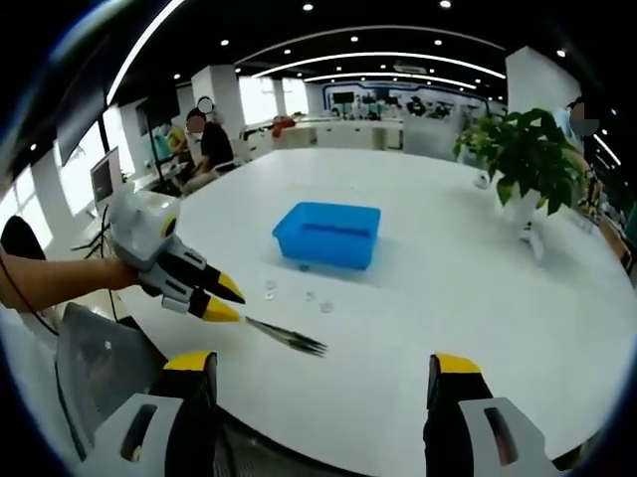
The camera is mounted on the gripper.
I'd like the distance from the camera to the person at pixel [207, 144]. Tell me briefly. Answer: The person at pixel [207, 144] is at a depth of 1683 millimeters.
For this image, determine the depth of pixel [420, 214]. Tell me briefly. Answer: Pixel [420, 214] is at a depth of 456 millimeters.
Of pixel [231, 195] and pixel [491, 160], which has the smaller depth? Tell me briefly. Answer: For pixel [231, 195] versus pixel [491, 160], closer to the camera is pixel [491, 160].
I'd like the distance from the camera to pixel [333, 146]. Tell me briefly. Answer: The distance between the lens and pixel [333, 146] is 2532 millimeters.
